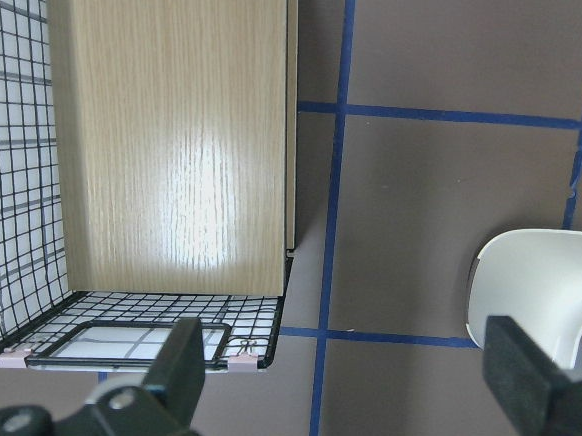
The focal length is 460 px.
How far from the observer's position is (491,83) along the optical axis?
451 millimetres

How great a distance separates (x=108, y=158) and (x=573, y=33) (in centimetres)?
45.5

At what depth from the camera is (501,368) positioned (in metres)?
0.134

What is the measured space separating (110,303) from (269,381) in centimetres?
18.7

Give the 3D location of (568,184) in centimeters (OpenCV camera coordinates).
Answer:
(28.0, -3.4, 45.8)

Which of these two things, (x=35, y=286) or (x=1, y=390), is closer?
(x=35, y=286)

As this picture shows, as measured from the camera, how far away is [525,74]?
44.8 cm

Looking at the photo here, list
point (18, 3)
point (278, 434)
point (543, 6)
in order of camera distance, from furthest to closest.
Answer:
point (278, 434) > point (543, 6) > point (18, 3)

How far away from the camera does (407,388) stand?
1.623ft

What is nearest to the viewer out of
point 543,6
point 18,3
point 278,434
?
point 18,3

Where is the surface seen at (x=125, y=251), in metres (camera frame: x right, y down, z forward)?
(-0.148, 0.030, 0.419)

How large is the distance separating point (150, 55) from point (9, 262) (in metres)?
0.214

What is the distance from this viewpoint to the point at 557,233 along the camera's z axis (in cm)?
46.2

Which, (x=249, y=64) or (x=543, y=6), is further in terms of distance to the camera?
(x=543, y=6)

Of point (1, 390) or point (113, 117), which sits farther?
point (1, 390)

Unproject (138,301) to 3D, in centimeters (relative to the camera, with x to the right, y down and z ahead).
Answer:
(-14.0, 7.7, 42.9)

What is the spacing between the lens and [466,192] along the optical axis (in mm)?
465

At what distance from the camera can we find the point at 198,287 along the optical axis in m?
0.428

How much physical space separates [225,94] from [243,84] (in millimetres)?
18

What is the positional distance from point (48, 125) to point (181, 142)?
14.1 cm

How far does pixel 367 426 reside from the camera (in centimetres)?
50.3

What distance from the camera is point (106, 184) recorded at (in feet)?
1.347

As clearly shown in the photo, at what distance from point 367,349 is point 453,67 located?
0.991 ft
